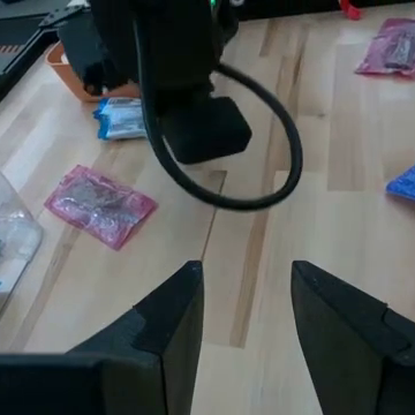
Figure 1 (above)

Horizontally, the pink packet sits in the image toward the left.
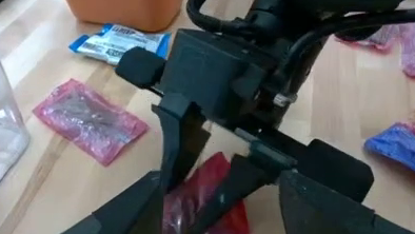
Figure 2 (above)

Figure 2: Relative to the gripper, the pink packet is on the left.
